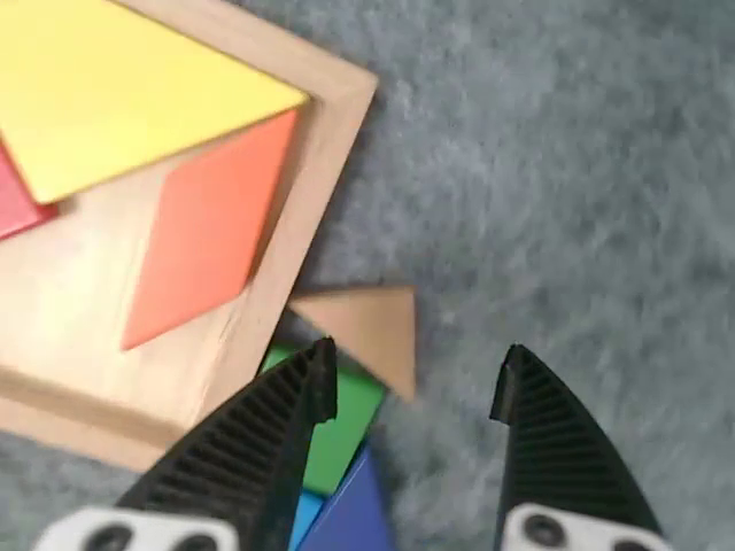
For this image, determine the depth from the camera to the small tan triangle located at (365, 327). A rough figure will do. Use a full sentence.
The photo places the small tan triangle located at (365, 327) at a depth of 15 cm.

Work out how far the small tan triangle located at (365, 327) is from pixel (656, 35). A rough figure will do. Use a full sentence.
The distance from the small tan triangle located at (365, 327) to pixel (656, 35) is 11 cm.

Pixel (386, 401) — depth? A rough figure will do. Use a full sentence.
Pixel (386, 401) has a depth from the camera of 16 cm.

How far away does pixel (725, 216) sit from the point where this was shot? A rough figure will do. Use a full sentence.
Seen from the camera, pixel (725, 216) lies at a depth of 15 cm.

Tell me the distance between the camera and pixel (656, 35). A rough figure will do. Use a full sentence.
The depth of pixel (656, 35) is 14 cm.

